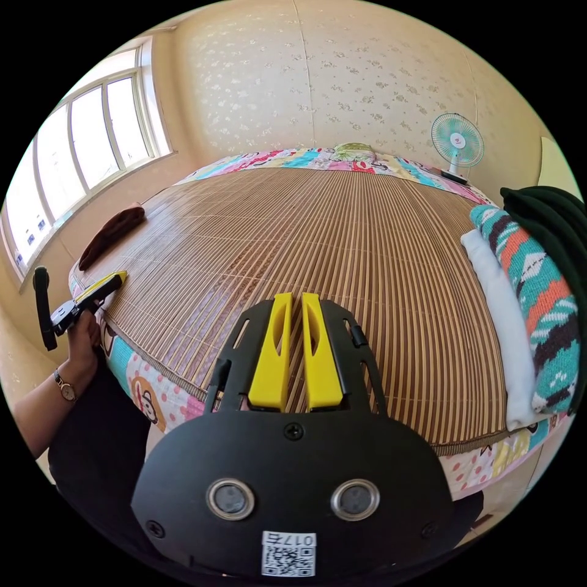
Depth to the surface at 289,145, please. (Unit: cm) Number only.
103.5

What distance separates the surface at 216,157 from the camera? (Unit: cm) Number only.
122.5

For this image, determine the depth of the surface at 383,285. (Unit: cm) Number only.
18.3

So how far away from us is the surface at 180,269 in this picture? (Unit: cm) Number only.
24.0

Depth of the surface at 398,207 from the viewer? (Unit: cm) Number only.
31.8

